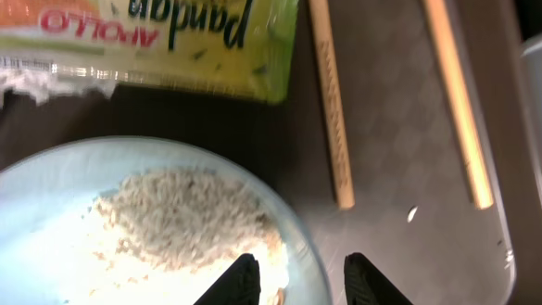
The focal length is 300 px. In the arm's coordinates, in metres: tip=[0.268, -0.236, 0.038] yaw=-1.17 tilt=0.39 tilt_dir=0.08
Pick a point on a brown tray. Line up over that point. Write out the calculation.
Brown tray: pixel (398, 134)
Spot straight below the gripper: (287, 238)
Error right in the picture ~ 0.052 m
Error up in the picture ~ 0.043 m
Picture right, in the arm's axes = (cos(yaw), sin(yaw)) = (cos(-1.17), sin(-1.17)) = (0.390, -0.921)
Picture up, in the arm's axes = (-sin(yaw), cos(yaw)) = (0.921, 0.390)
Move = error right * picture right + error up * picture up = 0.052 * (0.390, -0.921) + 0.043 * (0.921, 0.390) = (0.060, -0.031) m
Target = tip + move = (0.268, -0.236) + (0.060, -0.031) = (0.328, -0.267) m
Length of the move = sqrt(0.060**2 + (-0.031)**2) = 0.068 m
Lined up already (within 0.02 m)? 0.068 >= 0.02, so no
